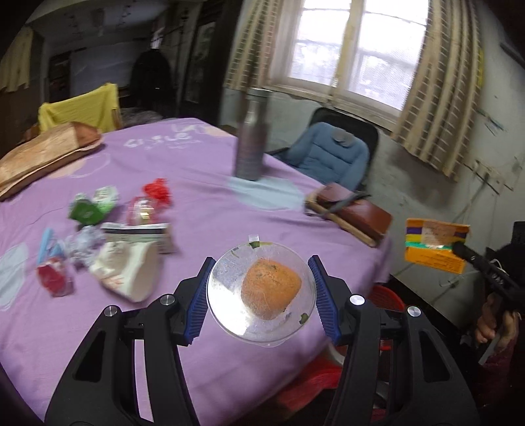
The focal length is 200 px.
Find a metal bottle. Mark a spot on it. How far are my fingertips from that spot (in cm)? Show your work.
Where the fingertips would meet: at (262, 261), depth ≈ 13.1 cm
Metal bottle: at (251, 138), depth ≈ 41.1 cm
Ahead = object depth - fingertip depth = 41.1 - 13.1 = 28.0 cm
Right of the fingertips ≈ -2.4 cm
Down from the fingertips ≈ -18.6 cm
Distance = sqrt(ahead^2 + right^2 + down^2) = sqrt(28.0^2 + (-2.4)^2 + (-18.6)^2) = 33.7 cm
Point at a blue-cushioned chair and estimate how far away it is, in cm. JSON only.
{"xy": [331, 154], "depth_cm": 106.6}
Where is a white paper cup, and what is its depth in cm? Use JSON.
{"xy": [128, 274], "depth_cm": 18.2}
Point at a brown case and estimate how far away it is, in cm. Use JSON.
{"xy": [354, 210], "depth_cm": 34.7}
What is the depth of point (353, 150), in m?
0.971
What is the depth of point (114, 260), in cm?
19.8
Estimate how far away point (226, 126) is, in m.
1.794
